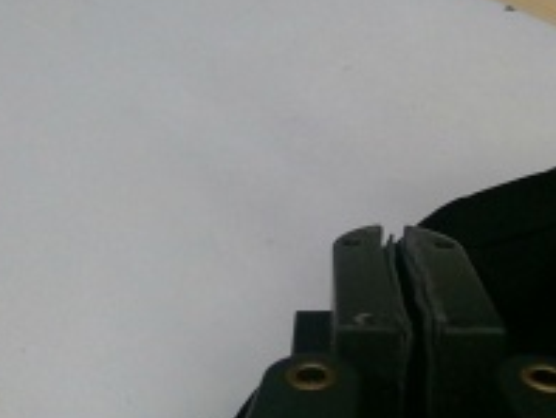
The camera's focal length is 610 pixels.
Give me the depth of the spot at pixel (419,162).
1) 183mm
2) 271mm
1) 183mm
The spot at pixel (21,86) and the spot at pixel (543,402): which is further from the camera?
1) the spot at pixel (21,86)
2) the spot at pixel (543,402)
1) the spot at pixel (21,86)
Could you estimate how far the spot at pixel (148,377) is from the camera?
1) 152mm
2) 84mm
3) 278mm
1) 152mm
